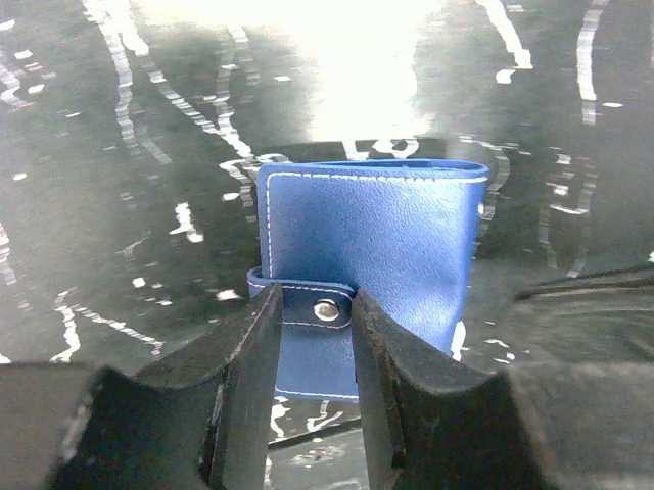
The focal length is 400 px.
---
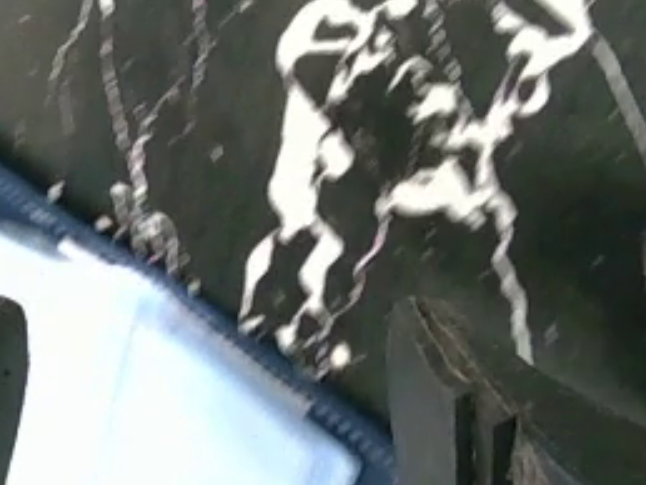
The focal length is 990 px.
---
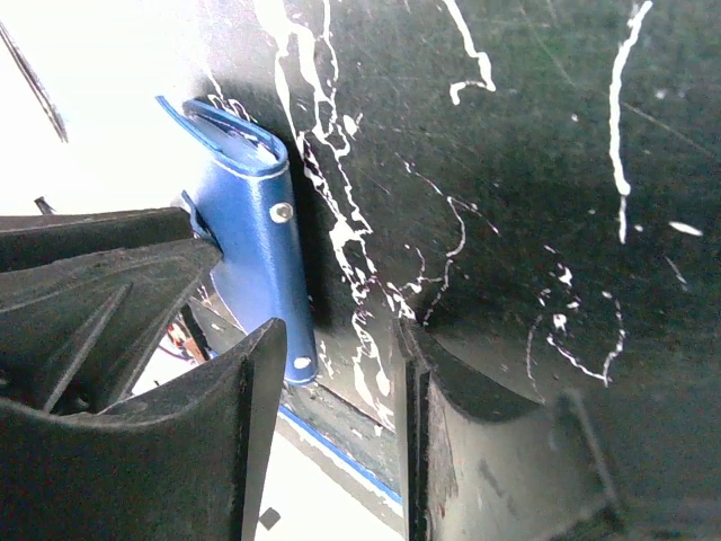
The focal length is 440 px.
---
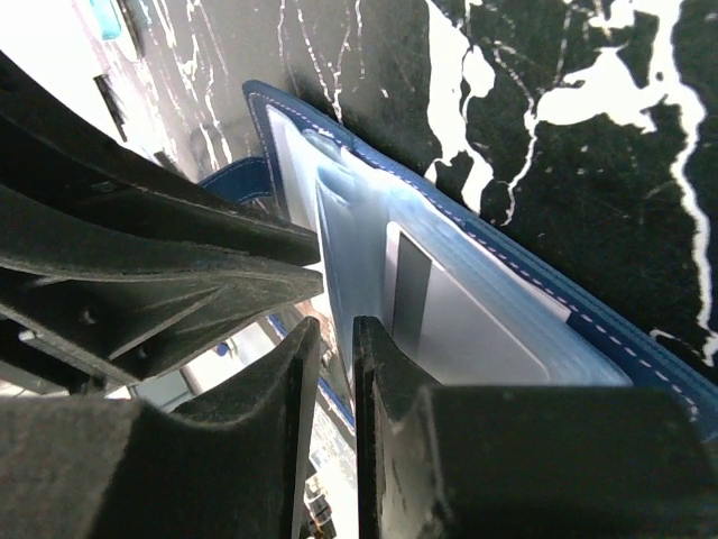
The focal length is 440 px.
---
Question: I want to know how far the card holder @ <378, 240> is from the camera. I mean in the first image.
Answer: Relative to the camera, the card holder @ <378, 240> sits at a depth of 14.0 cm.

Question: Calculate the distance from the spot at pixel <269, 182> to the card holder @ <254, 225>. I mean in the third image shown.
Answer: The card holder @ <254, 225> lies at a distance from the spot at pixel <269, 182> of about 1.7 cm.

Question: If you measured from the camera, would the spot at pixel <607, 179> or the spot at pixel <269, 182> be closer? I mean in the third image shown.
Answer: Of the spot at pixel <607, 179> and the spot at pixel <269, 182>, the shallower in depth is the spot at pixel <607, 179>.

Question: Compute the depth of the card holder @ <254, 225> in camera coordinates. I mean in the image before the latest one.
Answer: The camera sees the card holder @ <254, 225> at a depth of 13.8 cm.

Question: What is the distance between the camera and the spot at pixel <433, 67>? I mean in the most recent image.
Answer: Measured from the camera, the spot at pixel <433, 67> is 9.1 cm away.

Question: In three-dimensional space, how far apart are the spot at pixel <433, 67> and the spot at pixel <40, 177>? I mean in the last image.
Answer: Measured in 3D, the distance from the spot at pixel <433, 67> to the spot at pixel <40, 177> is 11.8 cm.

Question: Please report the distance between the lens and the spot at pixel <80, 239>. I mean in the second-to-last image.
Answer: Looking through the camera, the spot at pixel <80, 239> is about 16.2 cm away.

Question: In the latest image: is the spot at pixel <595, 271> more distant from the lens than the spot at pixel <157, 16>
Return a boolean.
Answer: false

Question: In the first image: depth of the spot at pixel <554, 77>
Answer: In camera coordinates, the spot at pixel <554, 77> has a depth of 14.5 cm.

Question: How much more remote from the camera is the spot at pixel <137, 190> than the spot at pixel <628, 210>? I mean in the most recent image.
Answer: The distance from the camera to the spot at pixel <137, 190> exceeds that to the spot at pixel <628, 210> by 7.0 cm.

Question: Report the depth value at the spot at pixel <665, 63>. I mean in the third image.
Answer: Along the camera's viewing axis, the spot at pixel <665, 63> is 6.6 cm out.

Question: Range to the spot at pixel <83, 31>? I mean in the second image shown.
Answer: The depth at the spot at pixel <83, 31> is 22.7 cm.

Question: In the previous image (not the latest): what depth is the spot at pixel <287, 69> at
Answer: The camera is separated from the spot at pixel <287, 69> by 12.3 cm.

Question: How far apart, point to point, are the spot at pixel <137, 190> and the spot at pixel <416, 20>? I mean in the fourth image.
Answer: Taking depth into account, the spot at pixel <137, 190> and the spot at pixel <416, 20> are 10.1 cm apart.

